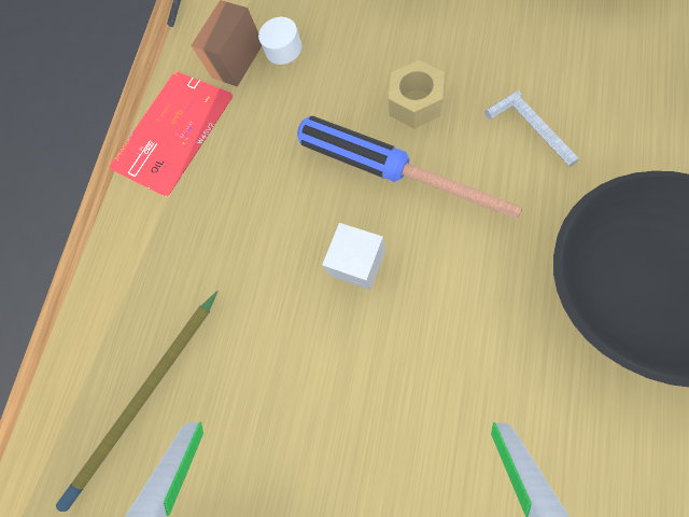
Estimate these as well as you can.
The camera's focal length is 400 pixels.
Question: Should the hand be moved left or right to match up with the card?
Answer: left

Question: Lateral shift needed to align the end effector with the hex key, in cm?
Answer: 11.0 right

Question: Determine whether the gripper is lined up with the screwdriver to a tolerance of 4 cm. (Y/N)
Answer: N

